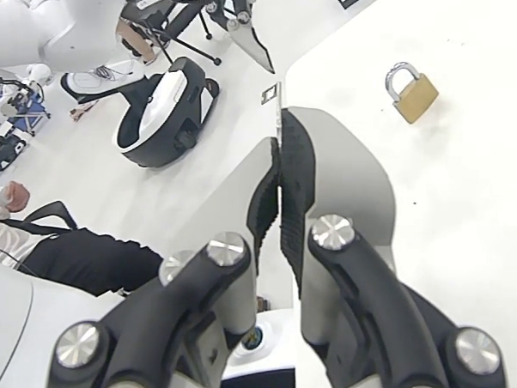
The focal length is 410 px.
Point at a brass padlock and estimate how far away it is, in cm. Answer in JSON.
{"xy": [417, 94], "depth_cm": 41.9}
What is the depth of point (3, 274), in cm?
42.2
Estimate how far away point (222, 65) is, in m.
3.138
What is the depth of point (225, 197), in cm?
10.4
